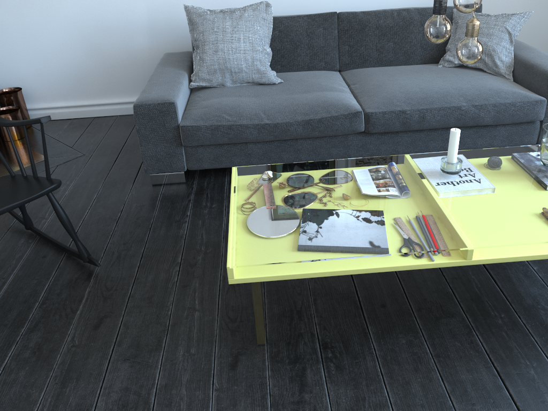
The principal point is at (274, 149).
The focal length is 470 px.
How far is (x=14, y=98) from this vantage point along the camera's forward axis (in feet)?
10.9

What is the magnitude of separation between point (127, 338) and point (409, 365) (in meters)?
0.94

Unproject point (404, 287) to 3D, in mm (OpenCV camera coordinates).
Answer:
(491, 519, 1777)

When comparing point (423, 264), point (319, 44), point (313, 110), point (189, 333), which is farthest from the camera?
point (319, 44)

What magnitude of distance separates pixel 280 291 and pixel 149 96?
1224mm

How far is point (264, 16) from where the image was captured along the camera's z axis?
2.84 metres

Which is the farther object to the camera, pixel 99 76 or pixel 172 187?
pixel 99 76

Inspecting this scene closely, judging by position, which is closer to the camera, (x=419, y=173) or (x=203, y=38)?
(x=203, y=38)

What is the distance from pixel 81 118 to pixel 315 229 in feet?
28.4

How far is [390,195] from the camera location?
11710 millimetres

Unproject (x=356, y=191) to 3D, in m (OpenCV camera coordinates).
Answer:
(2.10, 1.07, 11.98)

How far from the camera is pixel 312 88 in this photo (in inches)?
107

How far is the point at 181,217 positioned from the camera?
2281 millimetres

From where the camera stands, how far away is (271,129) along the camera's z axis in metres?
2.42

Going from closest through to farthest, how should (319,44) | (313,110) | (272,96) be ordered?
(313,110)
(272,96)
(319,44)

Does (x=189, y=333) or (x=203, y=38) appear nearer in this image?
(x=189, y=333)

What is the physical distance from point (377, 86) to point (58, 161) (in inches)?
78.0

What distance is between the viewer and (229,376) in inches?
57.9

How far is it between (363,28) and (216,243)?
5.63 ft

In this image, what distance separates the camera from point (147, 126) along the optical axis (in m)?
2.41

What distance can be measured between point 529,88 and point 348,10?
132 centimetres

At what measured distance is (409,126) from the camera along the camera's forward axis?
8.03 feet

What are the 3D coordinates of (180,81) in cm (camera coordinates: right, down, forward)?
(-52, -38, 265)
